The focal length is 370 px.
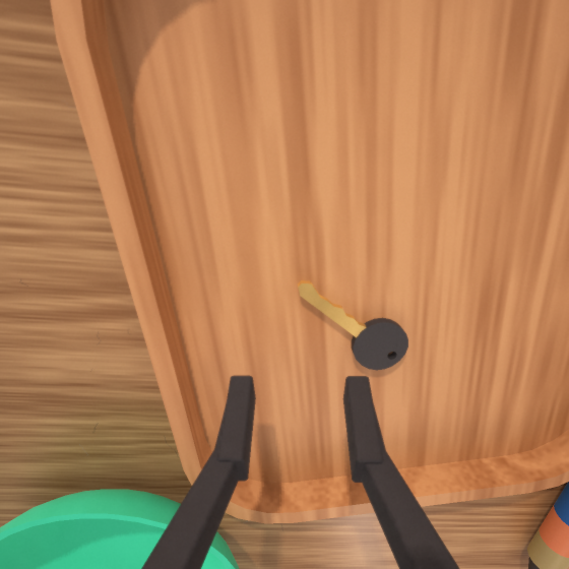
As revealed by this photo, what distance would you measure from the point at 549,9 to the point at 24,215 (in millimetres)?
182

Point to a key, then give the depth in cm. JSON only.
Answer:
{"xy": [366, 335], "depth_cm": 15.0}

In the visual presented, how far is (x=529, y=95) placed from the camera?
12.1 centimetres

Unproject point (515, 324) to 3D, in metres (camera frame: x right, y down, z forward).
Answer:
(0.098, 0.017, 0.157)

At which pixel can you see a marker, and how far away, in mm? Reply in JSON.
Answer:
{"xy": [552, 538], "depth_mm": 204}

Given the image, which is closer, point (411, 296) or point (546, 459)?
point (411, 296)

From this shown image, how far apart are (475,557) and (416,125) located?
25.7 cm

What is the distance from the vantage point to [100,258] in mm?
137

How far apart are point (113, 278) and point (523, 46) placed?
16.0 cm

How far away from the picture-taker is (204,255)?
0.136m

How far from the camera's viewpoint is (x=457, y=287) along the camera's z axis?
0.148 meters

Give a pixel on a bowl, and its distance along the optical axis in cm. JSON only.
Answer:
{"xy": [93, 534], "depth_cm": 19.2}

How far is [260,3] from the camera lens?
107 mm

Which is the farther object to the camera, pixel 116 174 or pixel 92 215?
pixel 92 215

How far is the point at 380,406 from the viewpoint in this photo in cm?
17.1

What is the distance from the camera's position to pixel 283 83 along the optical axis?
0.115m

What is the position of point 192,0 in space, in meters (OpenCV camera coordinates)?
(-0.026, -0.081, 0.105)

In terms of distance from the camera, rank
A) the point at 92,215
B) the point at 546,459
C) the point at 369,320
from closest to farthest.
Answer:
the point at 92,215, the point at 369,320, the point at 546,459

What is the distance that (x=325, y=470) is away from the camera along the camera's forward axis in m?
0.185

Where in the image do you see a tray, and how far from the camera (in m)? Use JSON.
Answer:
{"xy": [355, 203], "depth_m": 0.132}

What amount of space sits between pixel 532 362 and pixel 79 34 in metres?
0.204
